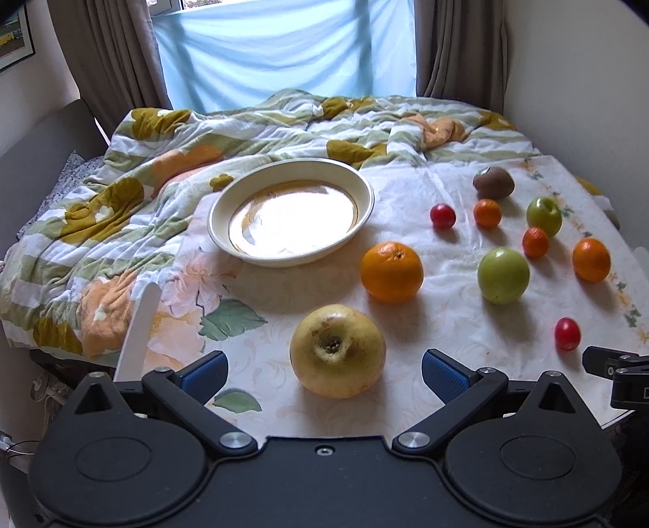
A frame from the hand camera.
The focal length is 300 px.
Query: depth of point (349, 119)
Use centimetres.
Result: approx. 100.0 cm
Query: Is point (239, 338) farther from the camera than point (359, 119), or is it the other way around?
Result: point (359, 119)
Query: what depth is point (81, 298) at
Use centimetres.
Result: approx. 58.8 cm
Query: How much larger is the depth of point (378, 155) than that of point (256, 424) in centimetres?
Result: approx. 51.5 cm
Query: Let me know the depth of point (374, 114). Use centimetres.
Result: approx. 97.9 cm
